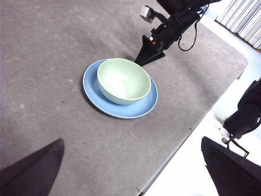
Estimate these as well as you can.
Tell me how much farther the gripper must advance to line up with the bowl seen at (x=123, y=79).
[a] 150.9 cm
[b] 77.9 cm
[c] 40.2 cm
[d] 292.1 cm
c
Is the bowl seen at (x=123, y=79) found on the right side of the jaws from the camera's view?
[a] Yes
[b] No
b
